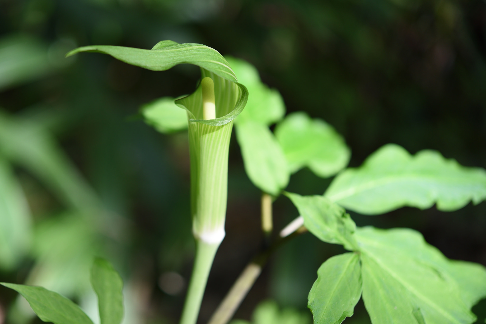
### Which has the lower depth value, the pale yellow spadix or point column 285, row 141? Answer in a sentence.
The pale yellow spadix is closer.

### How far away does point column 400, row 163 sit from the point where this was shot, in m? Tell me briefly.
Roughly 0.244 m from the viewpoint.

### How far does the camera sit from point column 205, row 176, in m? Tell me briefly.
0.194 m.

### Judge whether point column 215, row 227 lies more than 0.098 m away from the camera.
yes

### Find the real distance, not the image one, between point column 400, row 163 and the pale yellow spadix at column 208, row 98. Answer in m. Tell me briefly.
approx 0.114 m

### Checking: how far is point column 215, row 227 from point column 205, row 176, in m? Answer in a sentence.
I get 0.024 m.

